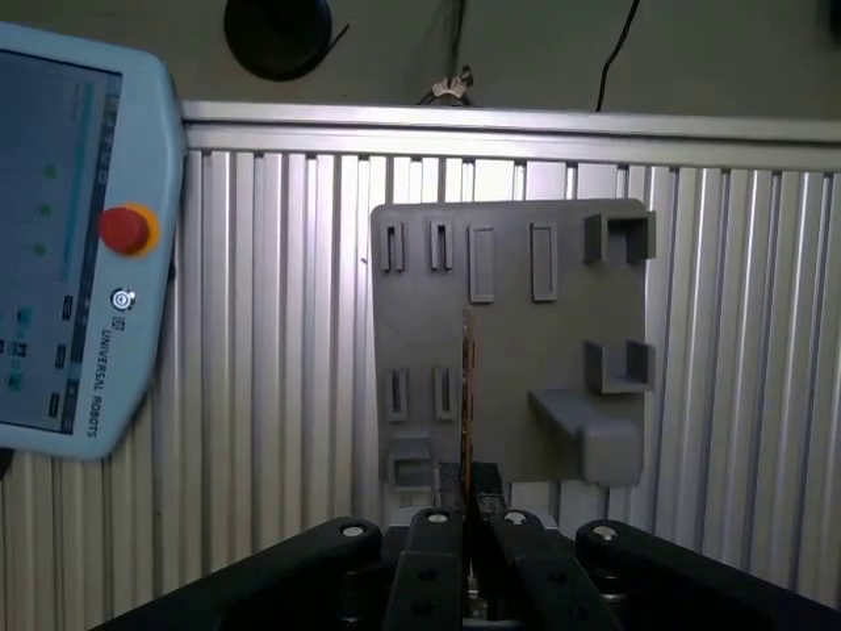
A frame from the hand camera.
<question>Would you mind estimating how wide the grey holder tray seen at column 547, row 275 is? Give it in centimeters.</question>
<answer>20.4 centimeters.</answer>
<question>how far away is the grey holder tray seen at column 547, row 275 from the camera in this shot
Give it in centimeters.</question>
<answer>38.6 centimeters.</answer>
